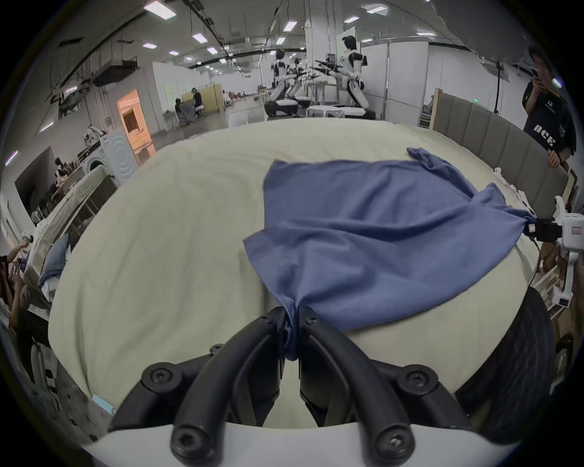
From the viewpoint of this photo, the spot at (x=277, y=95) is two hundred ninety-two centimetres away.
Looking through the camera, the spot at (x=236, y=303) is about seventeen centimetres away.
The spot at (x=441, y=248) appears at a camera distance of nineteen centimetres.
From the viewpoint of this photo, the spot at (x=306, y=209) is twenty-six centimetres away.
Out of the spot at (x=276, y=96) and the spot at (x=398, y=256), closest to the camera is the spot at (x=398, y=256).
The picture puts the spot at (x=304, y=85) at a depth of three hundred fifty-eight centimetres.
